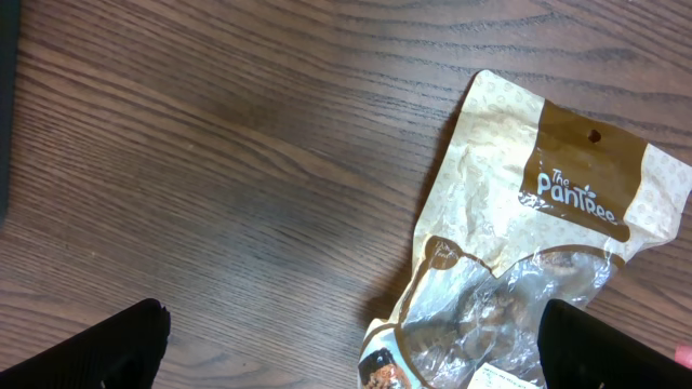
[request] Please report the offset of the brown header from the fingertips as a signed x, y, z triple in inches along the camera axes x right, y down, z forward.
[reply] (5.2, -1.9, 3.9)
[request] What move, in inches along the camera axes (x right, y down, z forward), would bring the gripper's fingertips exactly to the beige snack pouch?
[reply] (4.6, -1.3, 3.8)
